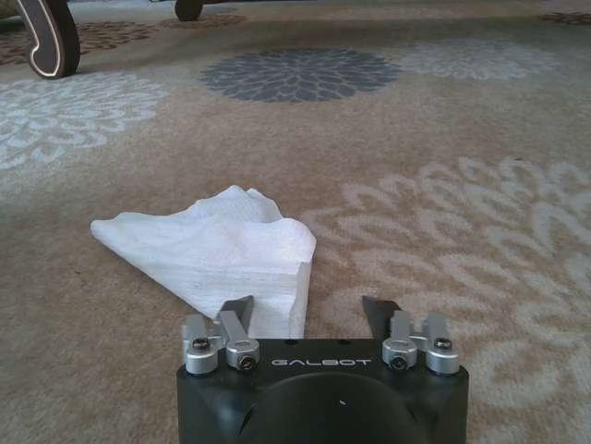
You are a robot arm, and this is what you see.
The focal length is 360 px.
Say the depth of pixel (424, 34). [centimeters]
90.0

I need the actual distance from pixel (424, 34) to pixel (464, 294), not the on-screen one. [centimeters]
87.1

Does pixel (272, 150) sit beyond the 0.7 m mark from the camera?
No.

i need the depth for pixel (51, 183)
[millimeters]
379

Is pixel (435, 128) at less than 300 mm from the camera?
No.

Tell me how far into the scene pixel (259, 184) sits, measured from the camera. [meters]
0.360

